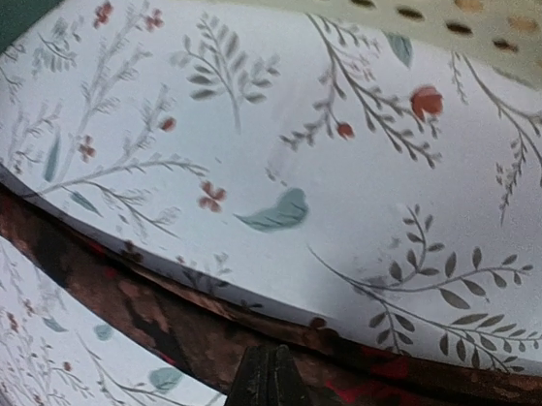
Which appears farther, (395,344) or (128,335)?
(128,335)

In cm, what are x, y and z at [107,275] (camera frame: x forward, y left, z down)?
(13.5, 7.4, 3.4)

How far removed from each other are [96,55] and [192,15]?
0.065 m

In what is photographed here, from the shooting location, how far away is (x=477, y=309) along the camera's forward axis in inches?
3.83

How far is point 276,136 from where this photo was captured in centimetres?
11.9

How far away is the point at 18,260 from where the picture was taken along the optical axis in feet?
0.633

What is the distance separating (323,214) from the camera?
115 mm

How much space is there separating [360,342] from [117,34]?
0.603ft

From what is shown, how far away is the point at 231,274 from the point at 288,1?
105 mm

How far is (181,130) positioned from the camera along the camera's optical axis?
13.4cm

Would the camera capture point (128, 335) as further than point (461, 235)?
Yes

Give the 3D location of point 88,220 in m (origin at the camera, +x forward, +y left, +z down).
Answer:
(0.158, 0.097, 0.010)

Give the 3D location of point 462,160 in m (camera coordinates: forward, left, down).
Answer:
(0.097, -0.064, -0.014)

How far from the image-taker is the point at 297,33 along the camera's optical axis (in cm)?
11.4

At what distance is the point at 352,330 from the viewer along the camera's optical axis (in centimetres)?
11.3

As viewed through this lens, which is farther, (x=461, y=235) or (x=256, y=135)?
(x=256, y=135)

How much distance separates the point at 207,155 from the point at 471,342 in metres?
0.124

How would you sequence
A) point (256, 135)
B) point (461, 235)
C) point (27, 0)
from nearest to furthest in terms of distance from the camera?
1. point (461, 235)
2. point (256, 135)
3. point (27, 0)

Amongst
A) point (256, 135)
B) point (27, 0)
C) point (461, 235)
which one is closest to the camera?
point (461, 235)

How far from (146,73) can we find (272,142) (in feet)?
0.240

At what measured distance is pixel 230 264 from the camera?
129mm

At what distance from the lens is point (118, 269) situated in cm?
13.7

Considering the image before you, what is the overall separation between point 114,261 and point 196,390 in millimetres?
74
